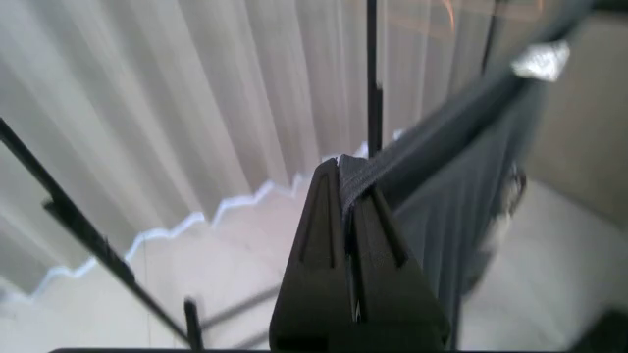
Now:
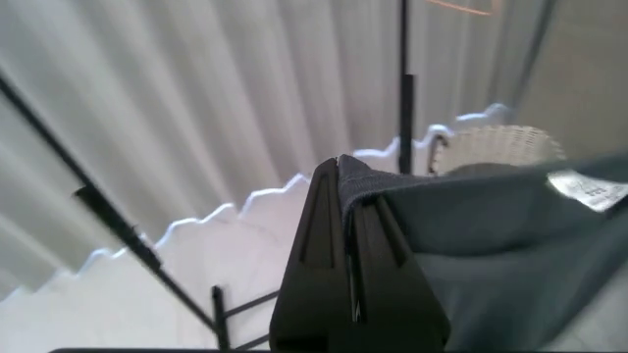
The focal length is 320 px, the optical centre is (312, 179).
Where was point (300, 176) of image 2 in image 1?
[271, 184]
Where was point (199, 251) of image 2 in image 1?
[169, 264]
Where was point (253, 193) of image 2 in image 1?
[224, 203]
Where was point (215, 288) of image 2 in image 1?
[188, 302]
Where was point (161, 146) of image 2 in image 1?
[128, 157]
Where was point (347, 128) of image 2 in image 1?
[317, 137]
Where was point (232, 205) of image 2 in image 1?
[202, 215]
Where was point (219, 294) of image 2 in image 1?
[192, 308]
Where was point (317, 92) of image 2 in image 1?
[287, 102]
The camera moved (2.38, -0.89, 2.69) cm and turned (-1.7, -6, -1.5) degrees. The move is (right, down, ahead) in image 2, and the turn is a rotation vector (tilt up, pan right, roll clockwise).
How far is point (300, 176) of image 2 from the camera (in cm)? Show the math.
Same point in image 1: (271, 184)
Lens distortion: small
Without the rotation = (271, 184) rotated by (1.7, 6, 1.5) degrees = (305, 174)
Shift in x = 305 - 300 = 5 px, too small to triangulate
Depth ≈ 163.6 cm
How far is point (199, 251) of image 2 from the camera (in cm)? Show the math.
Same point in image 1: (169, 264)
Lens distortion: small
Without the rotation = (169, 264) rotated by (1.7, 6, 1.5) degrees = (206, 248)
Shift in x = 206 - 199 = 7 px, too small to triangulate
Depth ≈ 142.7 cm
